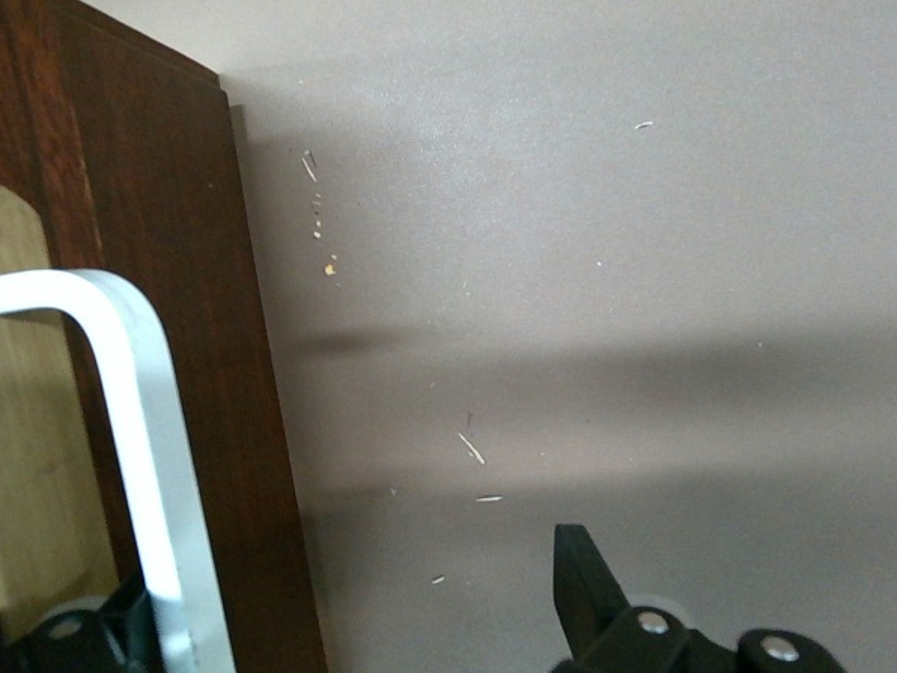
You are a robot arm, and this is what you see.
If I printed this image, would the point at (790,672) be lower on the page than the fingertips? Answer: yes
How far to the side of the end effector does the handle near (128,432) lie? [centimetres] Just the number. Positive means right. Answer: -4.6
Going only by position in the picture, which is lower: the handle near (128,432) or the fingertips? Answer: the fingertips
